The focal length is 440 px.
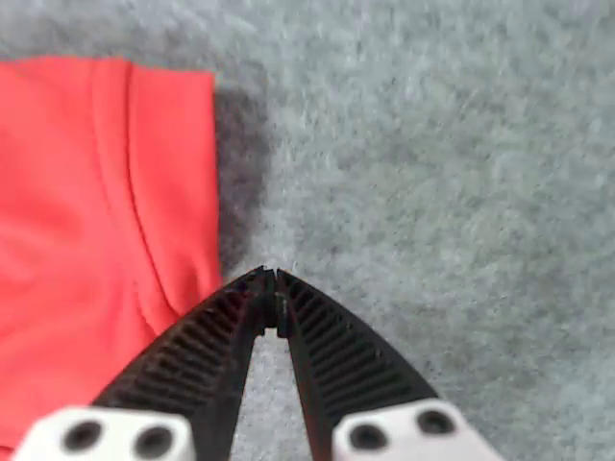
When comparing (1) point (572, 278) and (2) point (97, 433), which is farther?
(1) point (572, 278)

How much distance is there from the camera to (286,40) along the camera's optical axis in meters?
0.116

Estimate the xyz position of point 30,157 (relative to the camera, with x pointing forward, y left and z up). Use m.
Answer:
(0.117, 0.072, 0.018)

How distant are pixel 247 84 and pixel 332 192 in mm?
39

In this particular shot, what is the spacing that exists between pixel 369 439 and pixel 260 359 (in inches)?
3.08

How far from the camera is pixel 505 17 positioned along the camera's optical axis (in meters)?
0.116

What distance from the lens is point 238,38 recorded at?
115 mm

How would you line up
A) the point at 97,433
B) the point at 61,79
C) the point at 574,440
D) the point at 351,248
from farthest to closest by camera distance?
the point at 574,440
the point at 351,248
the point at 61,79
the point at 97,433

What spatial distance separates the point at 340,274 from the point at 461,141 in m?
0.053

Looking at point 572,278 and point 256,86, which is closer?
point 256,86

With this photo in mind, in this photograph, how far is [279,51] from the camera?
11.6 centimetres

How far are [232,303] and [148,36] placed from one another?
73 mm

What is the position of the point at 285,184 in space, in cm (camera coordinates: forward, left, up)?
(12.8, 0.5, 1.2)

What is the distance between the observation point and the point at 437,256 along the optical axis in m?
0.138

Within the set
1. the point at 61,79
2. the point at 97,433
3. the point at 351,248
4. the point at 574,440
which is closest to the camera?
the point at 97,433

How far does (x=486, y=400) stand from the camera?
15.8 centimetres

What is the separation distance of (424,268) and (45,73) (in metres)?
0.121

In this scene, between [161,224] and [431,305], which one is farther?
[431,305]

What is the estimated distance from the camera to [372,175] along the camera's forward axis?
0.421 ft

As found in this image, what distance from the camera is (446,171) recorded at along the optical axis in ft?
0.423

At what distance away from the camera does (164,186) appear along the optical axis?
12.2 cm

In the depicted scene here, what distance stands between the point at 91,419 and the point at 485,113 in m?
0.119

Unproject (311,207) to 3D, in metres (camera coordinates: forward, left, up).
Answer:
(0.131, -0.003, 0.005)
